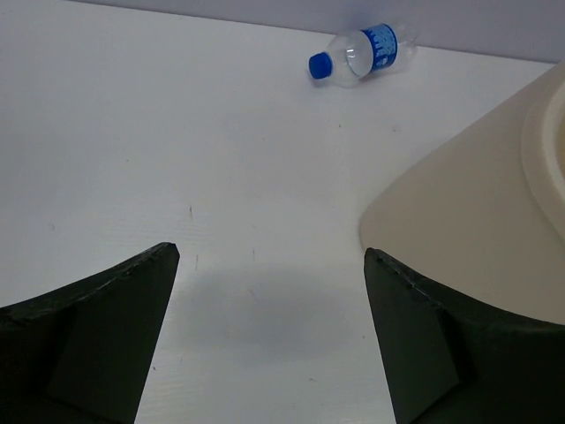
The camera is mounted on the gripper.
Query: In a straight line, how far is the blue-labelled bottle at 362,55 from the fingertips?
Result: About 38.5cm.
